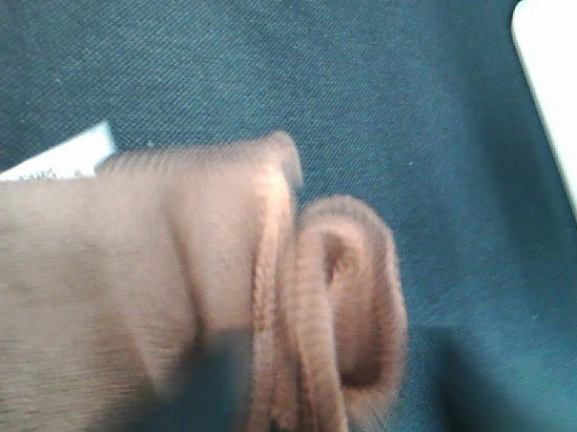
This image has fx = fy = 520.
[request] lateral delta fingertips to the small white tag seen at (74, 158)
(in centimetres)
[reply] left: 9.7 centimetres
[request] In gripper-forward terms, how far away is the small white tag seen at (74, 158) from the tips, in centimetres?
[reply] 9.4 centimetres
